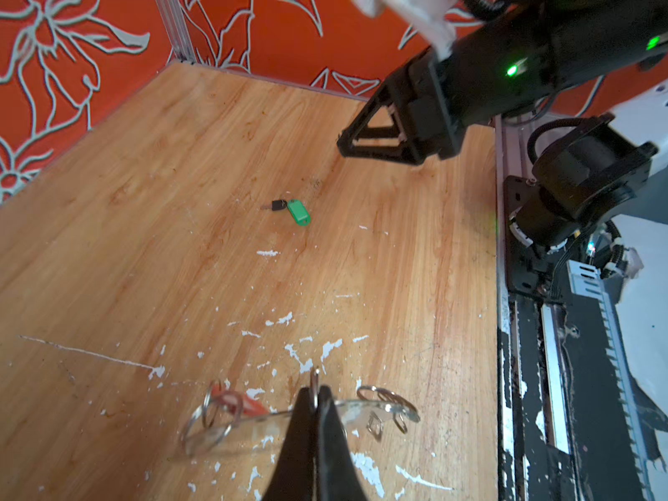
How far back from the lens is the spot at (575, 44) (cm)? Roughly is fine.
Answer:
16 cm
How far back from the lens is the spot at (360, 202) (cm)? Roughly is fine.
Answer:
44 cm
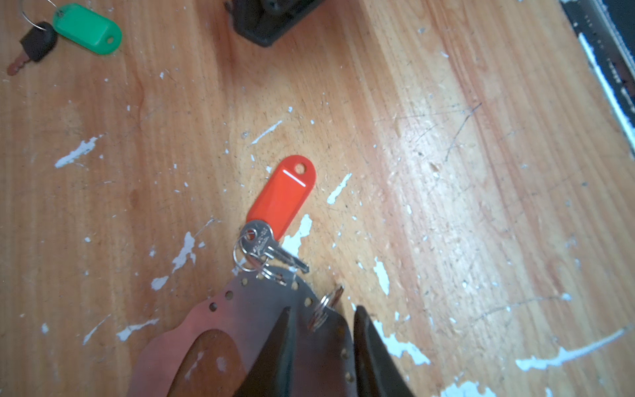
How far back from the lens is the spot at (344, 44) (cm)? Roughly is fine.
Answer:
13 cm
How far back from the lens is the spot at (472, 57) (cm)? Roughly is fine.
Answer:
13 cm
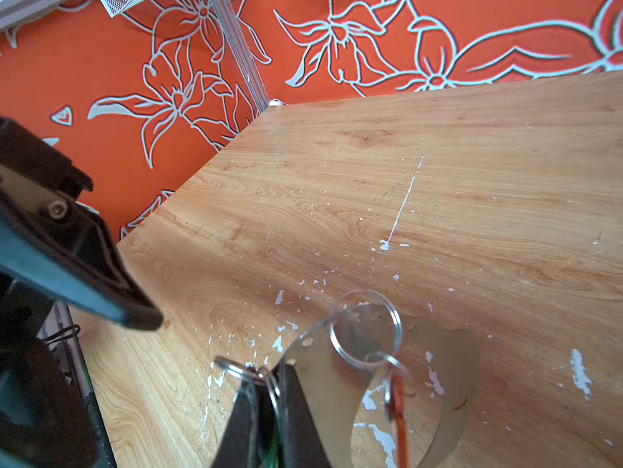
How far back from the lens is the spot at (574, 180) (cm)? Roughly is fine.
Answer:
34 cm
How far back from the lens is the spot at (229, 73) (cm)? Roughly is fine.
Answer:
80 cm
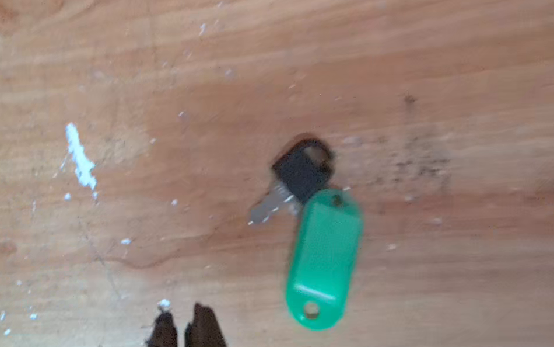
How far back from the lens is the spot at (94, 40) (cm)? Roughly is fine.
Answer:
16 cm
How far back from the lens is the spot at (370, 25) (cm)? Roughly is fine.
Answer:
17 cm
